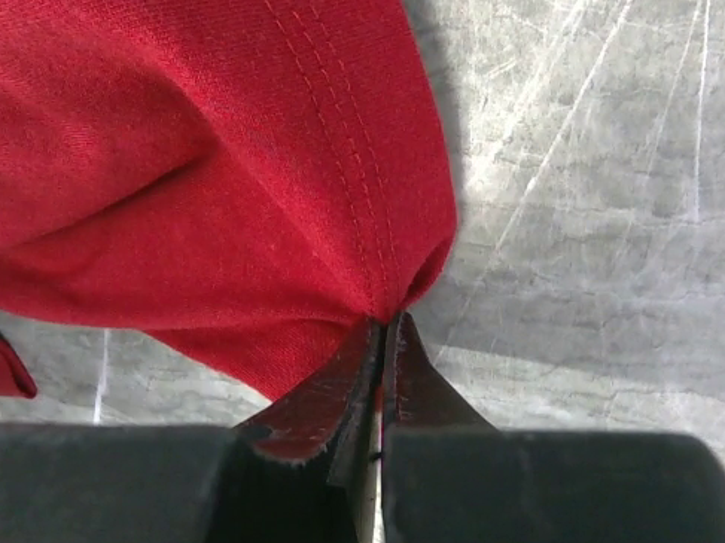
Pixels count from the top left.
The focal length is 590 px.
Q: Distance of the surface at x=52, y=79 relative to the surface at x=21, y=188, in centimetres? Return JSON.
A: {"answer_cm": 3.6}
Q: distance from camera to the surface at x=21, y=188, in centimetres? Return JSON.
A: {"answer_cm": 14.5}
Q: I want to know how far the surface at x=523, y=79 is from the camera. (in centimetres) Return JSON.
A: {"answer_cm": 10.8}
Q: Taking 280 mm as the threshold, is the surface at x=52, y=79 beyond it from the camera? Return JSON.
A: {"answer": false}
